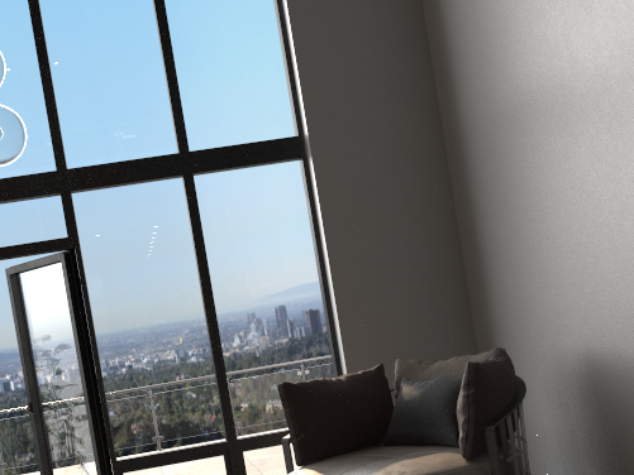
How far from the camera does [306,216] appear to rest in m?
8.03

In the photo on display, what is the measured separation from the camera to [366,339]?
7744 millimetres

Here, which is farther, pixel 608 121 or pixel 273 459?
pixel 273 459

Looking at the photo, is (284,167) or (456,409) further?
(284,167)

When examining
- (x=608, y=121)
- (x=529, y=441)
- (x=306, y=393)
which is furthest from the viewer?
(x=529, y=441)

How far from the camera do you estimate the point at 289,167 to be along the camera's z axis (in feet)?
26.4

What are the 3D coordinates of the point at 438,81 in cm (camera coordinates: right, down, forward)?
(84, -108, 792)

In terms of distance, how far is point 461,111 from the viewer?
24.7 feet

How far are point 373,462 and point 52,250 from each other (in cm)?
295

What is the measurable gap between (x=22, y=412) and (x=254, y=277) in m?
17.9

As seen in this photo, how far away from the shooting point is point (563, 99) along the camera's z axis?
19.4 feet

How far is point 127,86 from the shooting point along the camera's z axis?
790 cm

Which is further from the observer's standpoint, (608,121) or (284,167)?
(284,167)

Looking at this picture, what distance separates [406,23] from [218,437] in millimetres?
3213

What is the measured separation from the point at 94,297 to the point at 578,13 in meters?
3.84

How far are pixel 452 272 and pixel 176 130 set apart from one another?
85.8 inches

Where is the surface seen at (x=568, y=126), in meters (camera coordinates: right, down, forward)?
(1.30, -0.56, 5.89)

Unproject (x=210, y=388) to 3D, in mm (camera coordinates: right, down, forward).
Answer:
(-756, 1077, 7796)

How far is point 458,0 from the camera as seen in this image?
23.9ft

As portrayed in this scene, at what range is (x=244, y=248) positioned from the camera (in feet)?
26.0

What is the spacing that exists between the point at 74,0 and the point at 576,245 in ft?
13.1

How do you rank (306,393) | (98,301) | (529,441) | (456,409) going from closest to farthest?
(456,409) → (306,393) → (529,441) → (98,301)

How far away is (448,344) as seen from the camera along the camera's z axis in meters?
7.84
